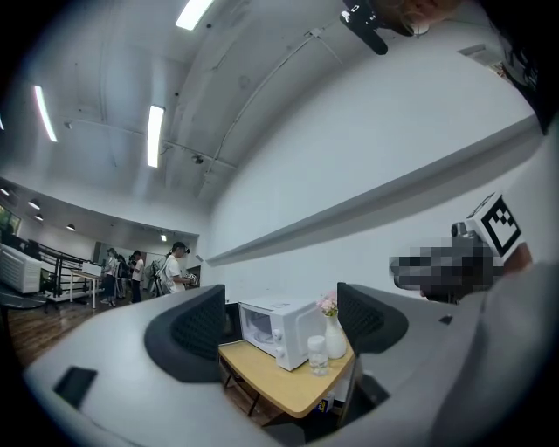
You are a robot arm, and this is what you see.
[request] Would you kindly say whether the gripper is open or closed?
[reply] The gripper is open.
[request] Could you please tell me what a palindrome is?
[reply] A palindrome is a word or phrase that reads the same forwards and backwards, such as "level".
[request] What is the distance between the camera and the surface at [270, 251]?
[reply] About 1.32 metres
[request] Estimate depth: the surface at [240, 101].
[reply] About 1.44 metres
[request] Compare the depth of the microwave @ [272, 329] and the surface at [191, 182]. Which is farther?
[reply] The surface at [191, 182]
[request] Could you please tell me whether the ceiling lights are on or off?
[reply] They are on.
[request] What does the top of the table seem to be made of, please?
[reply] It seems to be made of light wood or a wood-look laminate.
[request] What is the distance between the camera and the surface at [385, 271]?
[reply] About 0.58 metres
